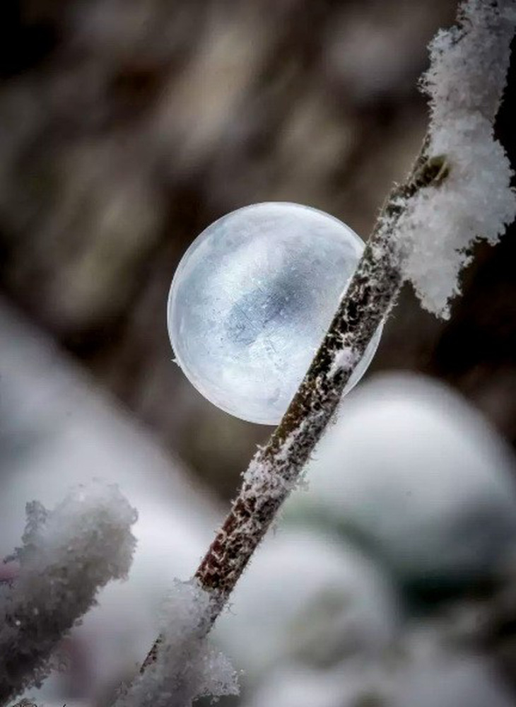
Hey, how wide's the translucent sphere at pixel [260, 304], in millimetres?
39 mm
